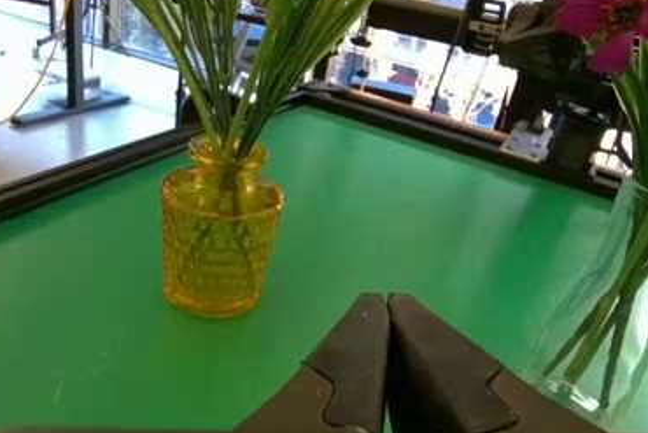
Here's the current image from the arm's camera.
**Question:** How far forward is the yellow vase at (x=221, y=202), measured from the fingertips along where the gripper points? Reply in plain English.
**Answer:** The approach-axis offset between the TCP and the yellow vase at (x=221, y=202) is 20.4 cm.

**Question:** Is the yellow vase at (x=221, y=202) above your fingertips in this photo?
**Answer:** Yes.

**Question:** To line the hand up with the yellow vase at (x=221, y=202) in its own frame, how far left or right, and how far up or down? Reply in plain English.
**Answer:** To line the gripper up with the yellow vase at (x=221, y=202) in its own frame, it should move 6.7 cm left and 4.1 cm down.

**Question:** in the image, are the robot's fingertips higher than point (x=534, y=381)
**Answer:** Yes.

